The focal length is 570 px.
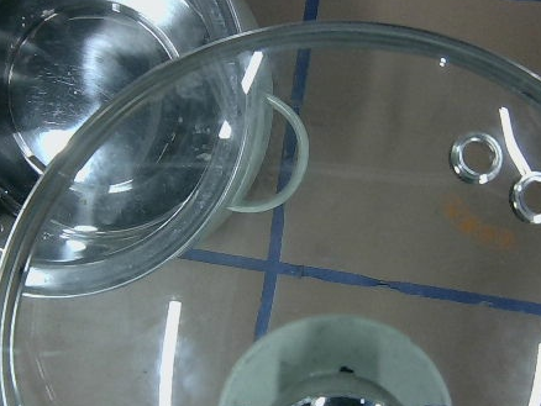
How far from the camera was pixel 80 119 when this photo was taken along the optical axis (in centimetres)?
42.7

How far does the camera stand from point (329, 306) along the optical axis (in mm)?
467

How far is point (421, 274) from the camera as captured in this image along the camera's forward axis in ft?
1.50

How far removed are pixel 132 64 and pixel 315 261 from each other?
20.4cm

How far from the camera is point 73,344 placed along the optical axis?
0.46 metres

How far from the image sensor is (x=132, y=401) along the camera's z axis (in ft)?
1.53

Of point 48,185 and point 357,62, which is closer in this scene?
point 48,185

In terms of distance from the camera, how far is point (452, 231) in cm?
45.1

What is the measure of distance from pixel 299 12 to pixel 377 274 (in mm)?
214

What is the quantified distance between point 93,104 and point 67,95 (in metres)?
0.02

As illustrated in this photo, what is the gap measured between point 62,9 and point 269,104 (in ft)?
0.59

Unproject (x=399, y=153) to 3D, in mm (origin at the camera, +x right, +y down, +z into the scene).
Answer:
(101, -39, 445)

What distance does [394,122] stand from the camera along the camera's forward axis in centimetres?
44.2

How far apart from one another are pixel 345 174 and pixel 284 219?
0.06 metres

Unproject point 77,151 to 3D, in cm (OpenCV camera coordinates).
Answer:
(-6.6, -1.8, 20.1)

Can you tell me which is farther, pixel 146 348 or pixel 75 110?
pixel 146 348

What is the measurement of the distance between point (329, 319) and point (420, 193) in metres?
0.30

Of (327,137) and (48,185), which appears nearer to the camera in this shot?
(48,185)

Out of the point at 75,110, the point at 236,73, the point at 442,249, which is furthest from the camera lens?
the point at 442,249

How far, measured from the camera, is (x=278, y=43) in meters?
0.20

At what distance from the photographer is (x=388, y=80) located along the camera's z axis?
0.44 m

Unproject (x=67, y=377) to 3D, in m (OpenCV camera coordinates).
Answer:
(-0.164, 0.141, 0.464)

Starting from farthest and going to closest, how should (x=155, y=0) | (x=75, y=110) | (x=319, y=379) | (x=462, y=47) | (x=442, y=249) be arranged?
(x=442, y=249), (x=75, y=110), (x=155, y=0), (x=462, y=47), (x=319, y=379)
